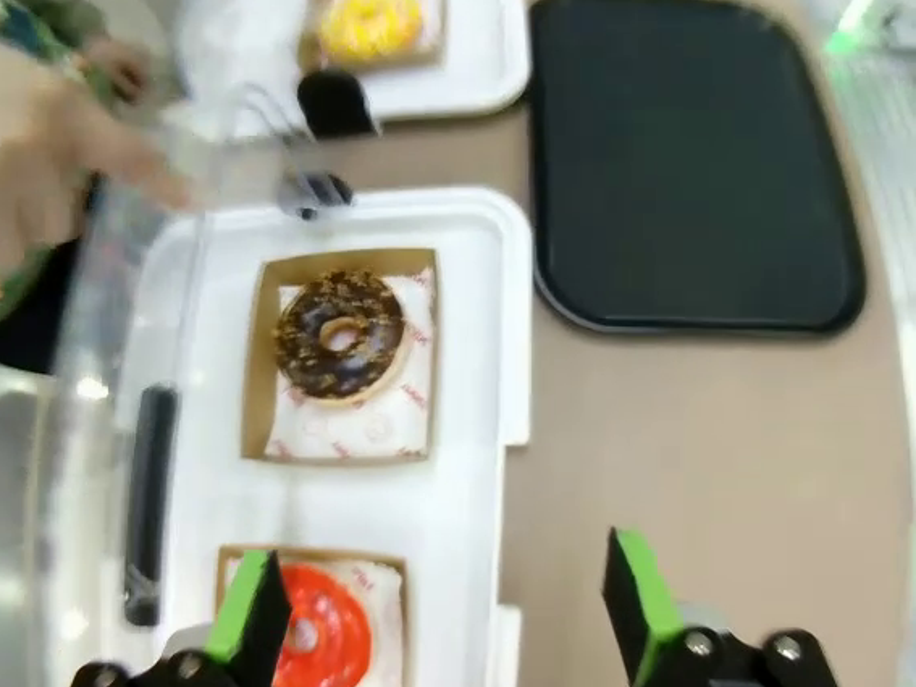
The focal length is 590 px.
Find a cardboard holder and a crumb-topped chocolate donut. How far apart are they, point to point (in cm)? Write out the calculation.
Cardboard holder: at (393, 262), depth ≈ 40.5 cm
Crumb-topped chocolate donut: at (340, 332), depth ≈ 39.5 cm
Difference in the image plane ≈ 6.1 cm
Depth difference = 40.5 − 39.5 = 1.0 cm
Total distance = √(difference in the image plane² + depth difference²) = √(6.1² + 1.0²) = 6.2 cm
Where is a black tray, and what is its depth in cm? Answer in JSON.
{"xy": [695, 202], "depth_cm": 38.6}
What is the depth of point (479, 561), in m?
0.356
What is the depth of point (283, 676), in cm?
33.8
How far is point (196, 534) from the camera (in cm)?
41.0
